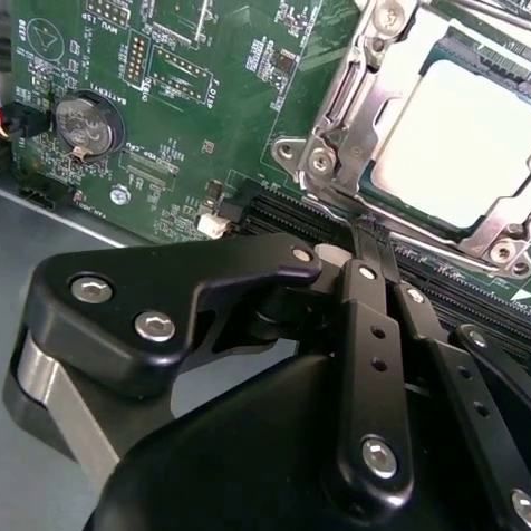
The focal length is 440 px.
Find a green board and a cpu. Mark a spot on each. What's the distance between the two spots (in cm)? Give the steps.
Green board: pixel (196, 68), depth ≈ 13.9 cm
Cpu: pixel (465, 124), depth ≈ 12.8 cm
Difference across the image ≈ 8.4 cm
Depth difference = 13.9 - 12.8 = 1.1 cm
Distance = sqrt(difference across the image^2 + depth difference^2) = sqrt(8.4^2 + 1.1^2) = 8.5 cm
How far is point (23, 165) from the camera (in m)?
0.170
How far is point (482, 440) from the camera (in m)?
0.076
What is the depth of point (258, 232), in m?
0.165
